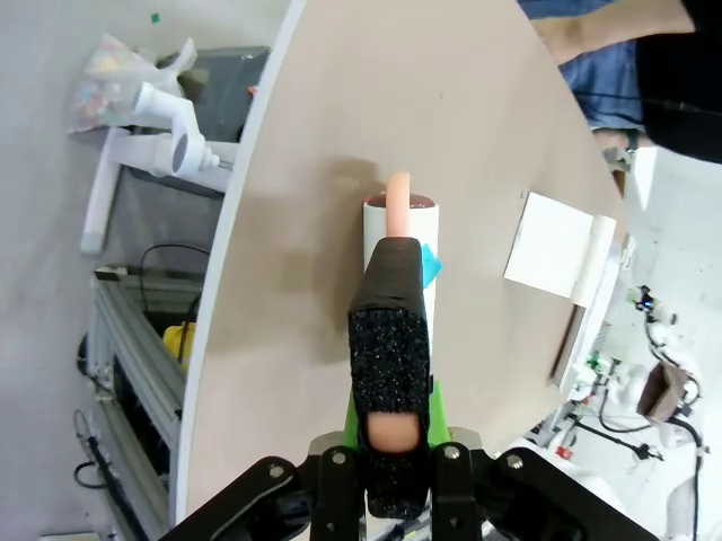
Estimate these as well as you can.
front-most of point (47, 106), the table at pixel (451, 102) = the table at pixel (451, 102)
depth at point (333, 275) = 26 centimeters
